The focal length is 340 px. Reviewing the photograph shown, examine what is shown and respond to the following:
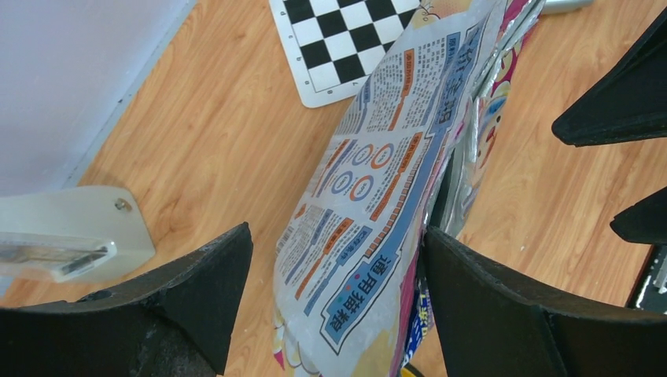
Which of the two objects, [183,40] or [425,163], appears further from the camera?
[183,40]

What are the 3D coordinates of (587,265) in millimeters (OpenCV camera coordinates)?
(312, 93, 424)

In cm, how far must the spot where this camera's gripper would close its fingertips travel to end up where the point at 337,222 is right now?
11.0

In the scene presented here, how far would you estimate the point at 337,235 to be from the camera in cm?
24.7

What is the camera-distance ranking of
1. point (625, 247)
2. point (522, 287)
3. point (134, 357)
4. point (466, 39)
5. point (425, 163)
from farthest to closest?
point (625, 247) > point (466, 39) > point (425, 163) > point (522, 287) > point (134, 357)

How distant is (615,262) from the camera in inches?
16.66

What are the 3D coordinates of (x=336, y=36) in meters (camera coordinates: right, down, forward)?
(-0.005, -0.221, 0.481)

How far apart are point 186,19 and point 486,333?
56.7 centimetres

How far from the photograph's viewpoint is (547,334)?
0.062 metres

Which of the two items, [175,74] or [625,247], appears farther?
[175,74]

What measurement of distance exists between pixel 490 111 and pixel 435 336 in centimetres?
31.0

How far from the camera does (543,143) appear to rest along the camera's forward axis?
0.449 metres

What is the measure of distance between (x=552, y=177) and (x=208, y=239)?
459mm

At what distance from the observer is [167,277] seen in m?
0.087

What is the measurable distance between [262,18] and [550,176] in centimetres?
45.6

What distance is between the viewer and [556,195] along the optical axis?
0.438 meters

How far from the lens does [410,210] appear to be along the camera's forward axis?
7.65 inches

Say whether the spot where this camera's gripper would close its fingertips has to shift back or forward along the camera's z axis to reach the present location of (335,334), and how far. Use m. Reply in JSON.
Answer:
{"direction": "forward", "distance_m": 0.038}

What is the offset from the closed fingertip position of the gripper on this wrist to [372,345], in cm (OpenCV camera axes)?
(1.7, 5.6, 1.2)

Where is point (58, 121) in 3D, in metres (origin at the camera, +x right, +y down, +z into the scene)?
(-0.356, -0.089, 0.425)

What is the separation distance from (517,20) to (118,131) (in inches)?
20.05

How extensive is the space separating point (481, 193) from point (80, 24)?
528mm

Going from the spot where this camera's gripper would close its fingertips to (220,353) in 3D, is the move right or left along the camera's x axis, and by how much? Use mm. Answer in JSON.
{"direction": "left", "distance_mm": 38}

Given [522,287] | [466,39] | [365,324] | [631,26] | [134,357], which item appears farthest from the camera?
[631,26]

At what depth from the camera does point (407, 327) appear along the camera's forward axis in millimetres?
150

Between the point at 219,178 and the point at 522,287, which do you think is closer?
the point at 522,287

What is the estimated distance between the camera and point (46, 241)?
32.1 centimetres
